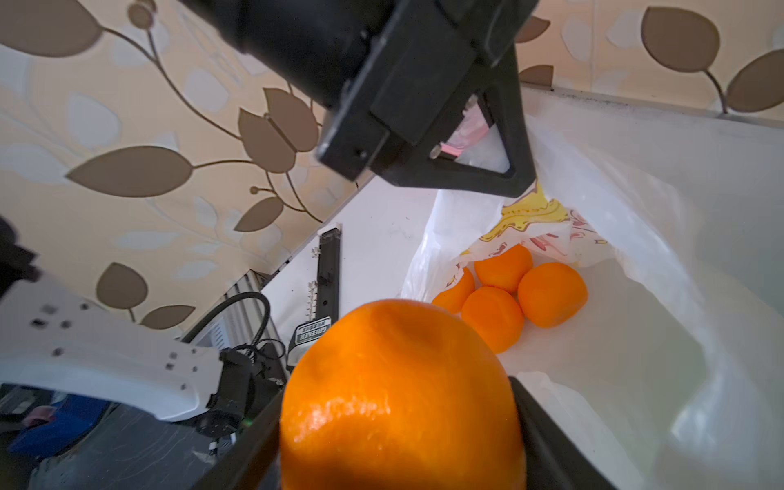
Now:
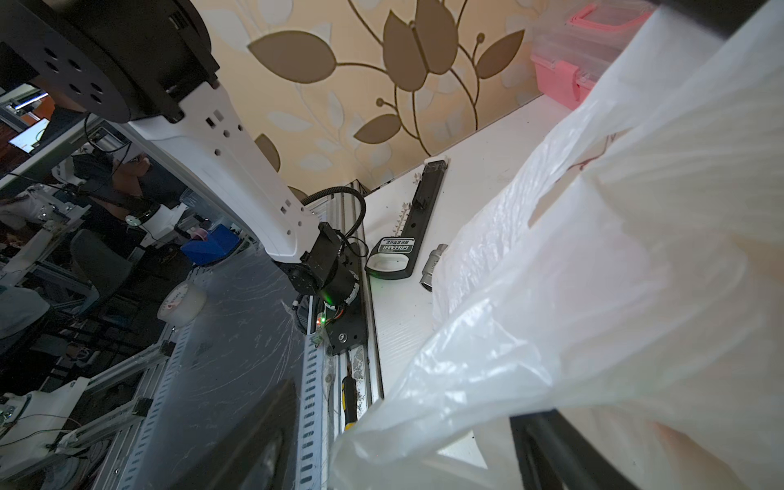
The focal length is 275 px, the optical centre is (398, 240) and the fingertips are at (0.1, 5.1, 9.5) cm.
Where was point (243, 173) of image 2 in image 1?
[101, 356]
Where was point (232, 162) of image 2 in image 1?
[81, 352]
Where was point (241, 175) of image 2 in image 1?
[99, 359]
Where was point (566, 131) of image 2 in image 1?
[418, 266]
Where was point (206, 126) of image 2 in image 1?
[34, 330]
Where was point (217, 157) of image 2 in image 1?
[59, 357]
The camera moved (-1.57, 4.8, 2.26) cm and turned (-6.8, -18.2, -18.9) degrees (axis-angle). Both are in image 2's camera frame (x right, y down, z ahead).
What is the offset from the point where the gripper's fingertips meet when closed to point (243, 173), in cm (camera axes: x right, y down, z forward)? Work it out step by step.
Match in image 1: (101, 356)
Lens distortion: small, but non-square pixels can throw off triangulation
Depth by eye ≈ 27.7 cm
Right of the camera ≈ -15.6 cm
Down from the camera ≈ -6.3 cm
From the fingertips = (right, down, depth) − fingertips = (-15.6, -6.3, 27.7) − (0.1, 5.1, 9.5) = (-15.7, -11.4, 18.2) cm
If I closed now, would that point be between the fingertips? no
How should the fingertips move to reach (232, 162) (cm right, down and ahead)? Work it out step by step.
Match in image 1: (81, 352)
Lens distortion: small, but non-square pixels can throw off triangulation
Depth by eye ≈ 26.6 cm
Right of the camera ≈ -16.2 cm
Down from the camera ≈ -7.0 cm
From the fingertips = (right, down, depth) − fingertips = (-16.2, -7.0, 26.6) − (0.1, 5.1, 9.5) = (-16.3, -12.1, 17.1) cm
If I closed now, would that point be between the fingertips? no
